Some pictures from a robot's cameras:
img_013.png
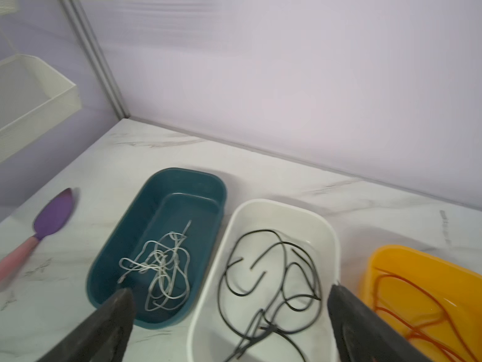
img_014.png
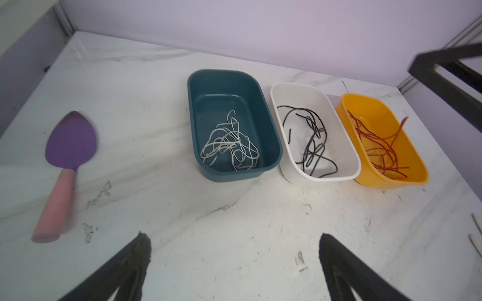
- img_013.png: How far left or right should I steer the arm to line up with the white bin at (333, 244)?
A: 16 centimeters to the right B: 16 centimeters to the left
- A
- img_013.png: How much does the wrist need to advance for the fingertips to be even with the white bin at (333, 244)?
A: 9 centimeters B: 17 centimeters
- B
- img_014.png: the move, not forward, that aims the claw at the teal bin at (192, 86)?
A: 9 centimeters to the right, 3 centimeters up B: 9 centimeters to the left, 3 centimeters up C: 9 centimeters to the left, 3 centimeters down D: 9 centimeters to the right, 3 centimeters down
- B
